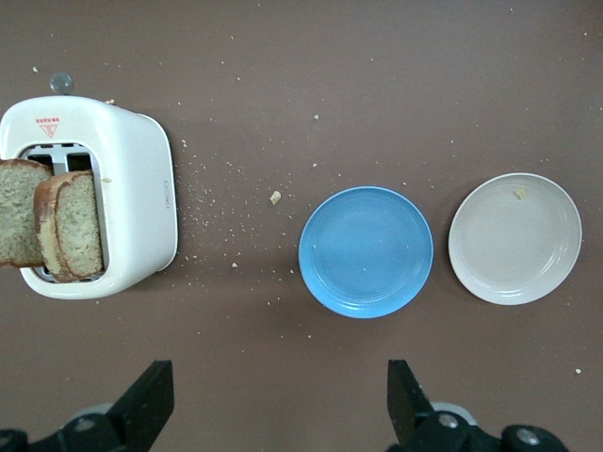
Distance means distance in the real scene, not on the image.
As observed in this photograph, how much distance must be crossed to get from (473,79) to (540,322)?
391 millimetres

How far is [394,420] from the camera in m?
0.137

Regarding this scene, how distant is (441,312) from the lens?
572 mm

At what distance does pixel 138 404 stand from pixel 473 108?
0.563 m

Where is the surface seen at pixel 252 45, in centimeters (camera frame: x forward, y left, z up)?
(51.9, 7.4, 26.4)

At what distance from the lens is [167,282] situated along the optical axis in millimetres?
566

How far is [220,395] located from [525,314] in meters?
0.506

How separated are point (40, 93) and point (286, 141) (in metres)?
0.365

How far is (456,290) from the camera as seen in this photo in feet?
1.862

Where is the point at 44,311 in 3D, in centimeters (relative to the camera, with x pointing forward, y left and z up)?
(57.1, 41.0, -12.8)

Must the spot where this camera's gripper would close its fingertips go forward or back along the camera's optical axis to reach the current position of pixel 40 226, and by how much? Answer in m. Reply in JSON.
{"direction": "forward", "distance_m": 0.157}

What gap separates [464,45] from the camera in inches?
20.49

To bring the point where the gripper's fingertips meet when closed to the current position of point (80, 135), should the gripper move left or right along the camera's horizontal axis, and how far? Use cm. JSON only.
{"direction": "left", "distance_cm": 22.5}

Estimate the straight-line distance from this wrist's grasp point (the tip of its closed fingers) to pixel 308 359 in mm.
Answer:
444

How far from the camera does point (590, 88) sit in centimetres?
52.8

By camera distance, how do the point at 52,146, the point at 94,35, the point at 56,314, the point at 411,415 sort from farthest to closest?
the point at 56,314
the point at 94,35
the point at 52,146
the point at 411,415

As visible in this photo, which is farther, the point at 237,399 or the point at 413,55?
the point at 237,399

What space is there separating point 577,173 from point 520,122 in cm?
11.7

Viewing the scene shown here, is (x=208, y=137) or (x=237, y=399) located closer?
(x=208, y=137)

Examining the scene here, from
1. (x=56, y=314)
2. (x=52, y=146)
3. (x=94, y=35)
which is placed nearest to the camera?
(x=52, y=146)

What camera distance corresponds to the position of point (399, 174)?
1.787 ft

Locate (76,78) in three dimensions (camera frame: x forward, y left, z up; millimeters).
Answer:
(524, 330, 220)

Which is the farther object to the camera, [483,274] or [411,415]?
[483,274]

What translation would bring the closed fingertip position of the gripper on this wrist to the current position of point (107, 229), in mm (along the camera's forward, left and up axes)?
(227, 202, 63)

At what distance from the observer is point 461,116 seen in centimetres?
53.3

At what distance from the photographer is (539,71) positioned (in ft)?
1.722

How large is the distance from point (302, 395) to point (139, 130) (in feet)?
1.516
